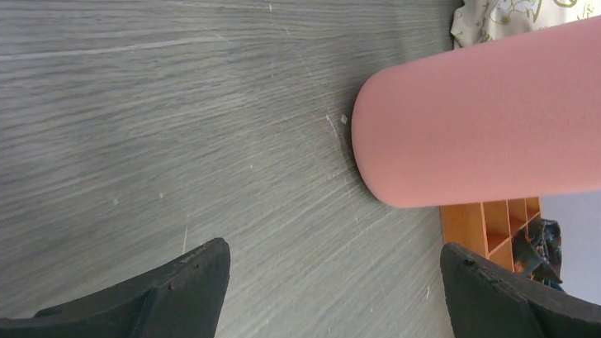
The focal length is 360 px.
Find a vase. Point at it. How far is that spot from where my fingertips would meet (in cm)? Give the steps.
Where the fingertips would meet: pixel (333, 243), depth ≈ 14.9 cm
Vase: pixel (527, 116), depth ≈ 20.7 cm
Forward = object depth - fingertip depth = 20.7 - 14.9 = 5.8 cm
Right of the fingertips ≈ 11.2 cm
Down from the fingertips ≈ -6.7 cm
Straight-line distance = √(forward² + right² + down²) = √(5.8² + 11.2² + (-6.7)²) = 14.3 cm
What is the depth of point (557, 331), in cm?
6.7
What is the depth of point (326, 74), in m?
0.269
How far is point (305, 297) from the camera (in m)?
0.247
